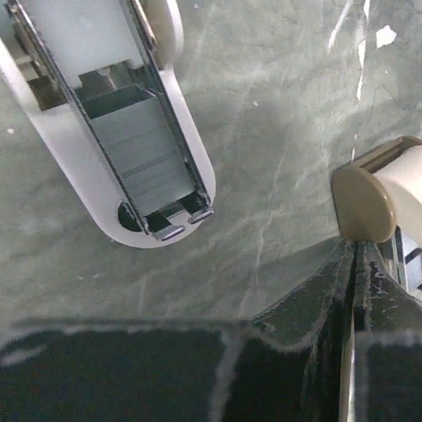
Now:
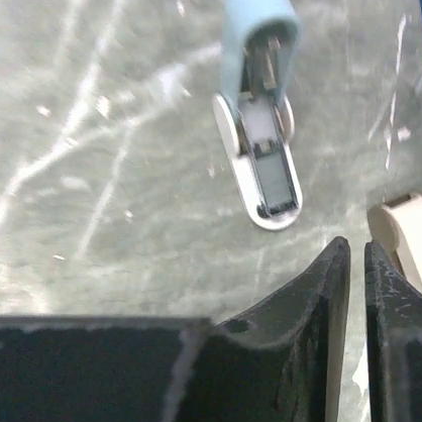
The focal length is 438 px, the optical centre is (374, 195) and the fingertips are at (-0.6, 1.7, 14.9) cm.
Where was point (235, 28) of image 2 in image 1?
out of view
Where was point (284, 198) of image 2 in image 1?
[175, 189]
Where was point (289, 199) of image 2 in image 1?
[188, 188]
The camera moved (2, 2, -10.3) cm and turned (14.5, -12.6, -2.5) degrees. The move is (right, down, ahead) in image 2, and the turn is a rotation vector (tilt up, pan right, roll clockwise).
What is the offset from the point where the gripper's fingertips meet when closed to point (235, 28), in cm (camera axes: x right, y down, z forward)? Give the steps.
Same point in image 1: out of view, so can't triangulate
Estimated depth ≈ 13.6 cm
Right of the camera = (x - centre x) · depth / focal length = (235 - 374) · 13.6 / 438 = -4.3 cm
Down from the camera = (y - centre y) · depth / focal length = (28 - 195) · 13.6 / 438 = -5.2 cm
From the fingertips = (right, down, depth) - fingertips = (-4.3, -5.2, 13.6) - (-0.6, 1.7, 14.9) = (-3.7, -6.9, -1.3) cm
If I closed now, would that point be between the fingertips? no
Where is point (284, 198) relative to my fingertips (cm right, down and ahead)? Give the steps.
Same point in image 1: (175, 189)
Lens distortion: small
Without the rotation = (175, 189) rotated by (-14.5, 12.6, 2.5) degrees = (277, 292)
Shift in y = 292 - 198 = 94 px
Pixels from centre = 292 - 195 = 97 px
Depth = (focal length · move down - pixels from centre · move ahead) / shift = (438 · 2 - 97 · (-10.3)) / 94 = (876 - (-999.1)) / 94 = 1875.1 / 94 = 19.9 cm
Right of the camera = (x - centre x) · depth / focal length = (284 - 374) · 19.9 / 438 = -4.1 cm
Down from the camera = (y - centre y) · depth / focal length = (198 - 195) · 19.9 / 438 = 0.1 cm
From the fingertips = (right, down, depth) - fingertips = (-4.1, 0.1, 19.9) - (-0.6, 1.7, 14.9) = (-3.5, -1.6, 5.0) cm
If I closed now, would that point be between the fingertips? no
